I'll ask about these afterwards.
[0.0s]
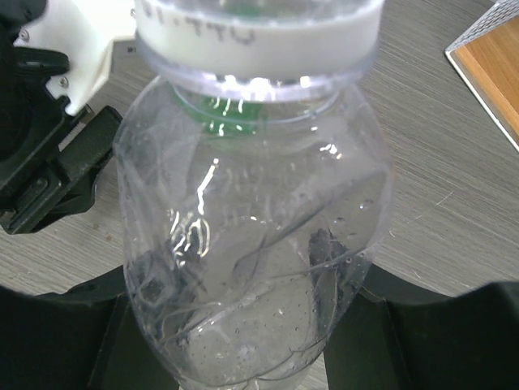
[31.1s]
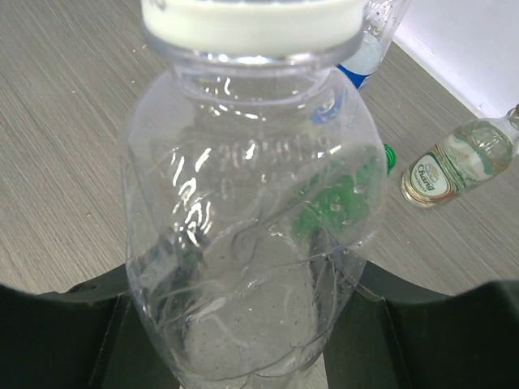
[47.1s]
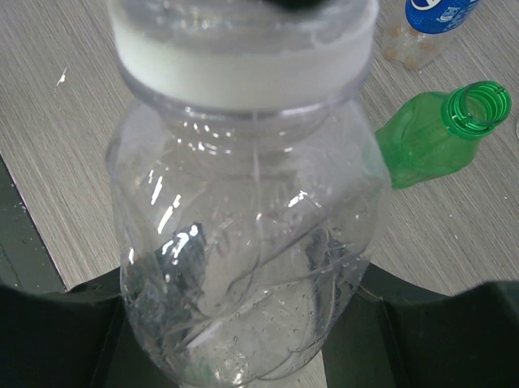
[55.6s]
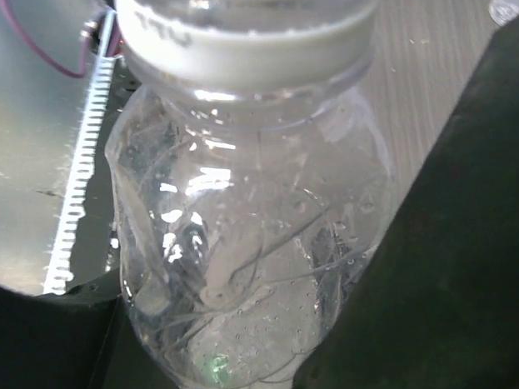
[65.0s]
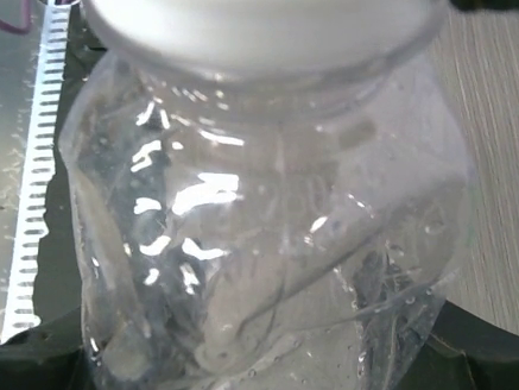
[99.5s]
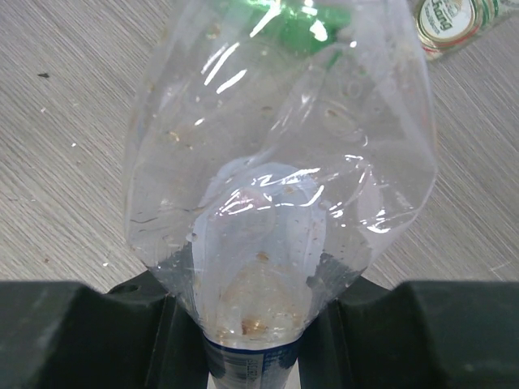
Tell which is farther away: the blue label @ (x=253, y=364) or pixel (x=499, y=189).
pixel (x=499, y=189)
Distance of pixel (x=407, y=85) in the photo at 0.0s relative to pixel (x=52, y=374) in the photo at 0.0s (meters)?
0.434
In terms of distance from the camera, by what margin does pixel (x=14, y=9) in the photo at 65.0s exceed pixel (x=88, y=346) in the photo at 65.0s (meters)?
0.399
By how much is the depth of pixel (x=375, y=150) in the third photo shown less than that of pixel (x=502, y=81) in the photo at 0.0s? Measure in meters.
0.068
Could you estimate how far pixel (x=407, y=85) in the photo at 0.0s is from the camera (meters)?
0.390
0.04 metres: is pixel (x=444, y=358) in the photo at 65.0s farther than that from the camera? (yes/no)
Yes.
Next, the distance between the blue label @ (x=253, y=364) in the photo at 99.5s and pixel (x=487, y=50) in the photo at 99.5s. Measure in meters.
0.435
